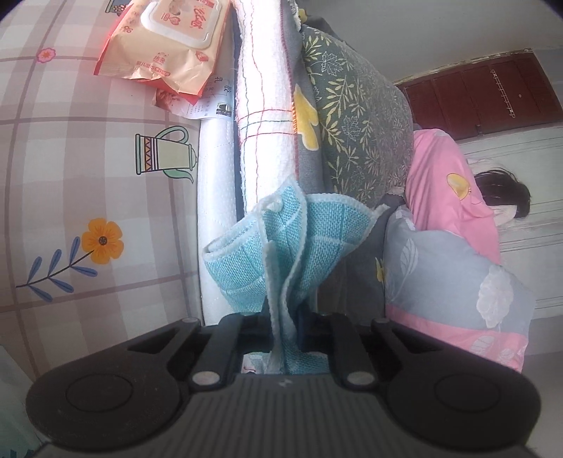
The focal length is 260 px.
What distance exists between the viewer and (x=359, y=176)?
334 mm

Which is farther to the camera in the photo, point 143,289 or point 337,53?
point 337,53

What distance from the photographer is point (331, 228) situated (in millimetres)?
116

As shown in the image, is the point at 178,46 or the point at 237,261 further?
the point at 178,46

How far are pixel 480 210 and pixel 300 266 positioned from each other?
651 millimetres

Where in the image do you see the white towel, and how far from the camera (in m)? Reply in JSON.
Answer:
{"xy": [263, 106], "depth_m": 0.216}

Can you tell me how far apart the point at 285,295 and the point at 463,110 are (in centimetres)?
258.5

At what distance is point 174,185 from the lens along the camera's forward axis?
222 mm

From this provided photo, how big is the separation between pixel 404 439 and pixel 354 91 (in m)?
0.362

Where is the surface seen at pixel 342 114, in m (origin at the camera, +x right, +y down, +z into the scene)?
(0.069, -0.154, 0.290)

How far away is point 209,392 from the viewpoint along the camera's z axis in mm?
55

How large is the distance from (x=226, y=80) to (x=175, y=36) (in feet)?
0.261

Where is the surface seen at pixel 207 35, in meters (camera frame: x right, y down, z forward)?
(-0.077, -0.204, 0.194)

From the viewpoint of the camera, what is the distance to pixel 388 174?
0.436 meters

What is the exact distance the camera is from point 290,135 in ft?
0.731

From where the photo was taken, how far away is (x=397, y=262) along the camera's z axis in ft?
1.444

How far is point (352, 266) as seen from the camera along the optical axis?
384 millimetres

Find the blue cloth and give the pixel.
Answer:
(299, 247)

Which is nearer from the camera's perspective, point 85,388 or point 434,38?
point 85,388

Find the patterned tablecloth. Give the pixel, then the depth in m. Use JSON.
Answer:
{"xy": [88, 169], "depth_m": 0.162}
